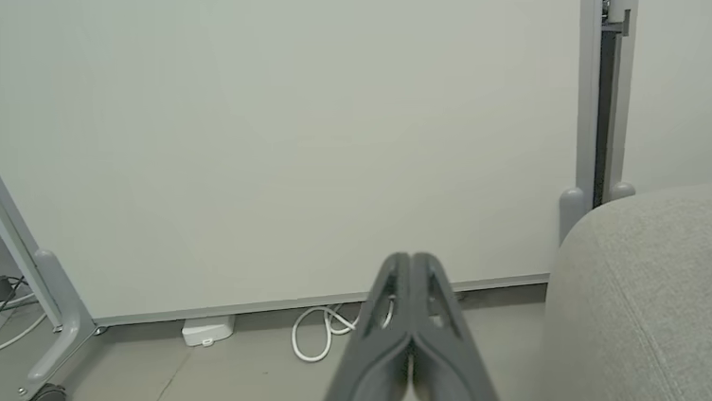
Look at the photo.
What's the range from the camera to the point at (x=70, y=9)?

73.1 centimetres.

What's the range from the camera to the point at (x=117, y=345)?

101.8 centimetres.

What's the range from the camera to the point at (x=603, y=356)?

32.2 centimetres.

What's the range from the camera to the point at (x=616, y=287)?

35.1 centimetres.

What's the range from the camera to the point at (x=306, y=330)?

92.6 centimetres.

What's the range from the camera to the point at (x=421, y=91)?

70.4 centimetres.

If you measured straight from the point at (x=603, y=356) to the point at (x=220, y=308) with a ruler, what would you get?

76.3 centimetres.

